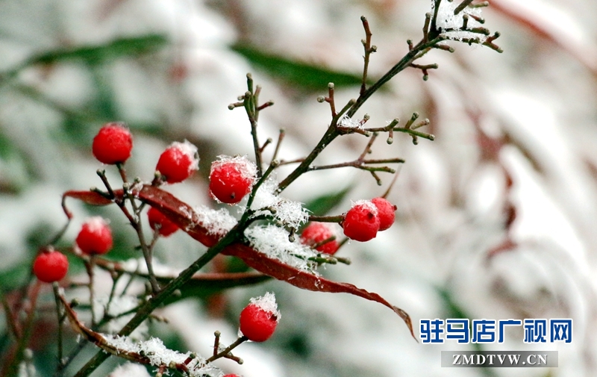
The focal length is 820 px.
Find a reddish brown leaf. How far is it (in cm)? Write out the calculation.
Location: (236, 251)
Endpoints: (69, 191), (410, 322)
Apparent size = sqrt((410 - 69)**2 + (322 - 191)**2) = 365 px
True size ~ 7.0 cm
Depth = focal length * true size / apparent size = 820 * 7.0 / 365 = 15.7 cm
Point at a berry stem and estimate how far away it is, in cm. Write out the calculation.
Location: (360, 103)
Endpoints: (277, 191), (440, 0)
Apparent size = sqrt((440 - 277)**2 + (191 - 0)**2) = 251 px
True size ~ 4.5 cm
Depth = focal length * true size / apparent size = 820 * 4.5 / 251 = 14.7 cm
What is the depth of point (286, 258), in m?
0.157
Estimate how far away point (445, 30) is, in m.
0.152
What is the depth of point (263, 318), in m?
0.157
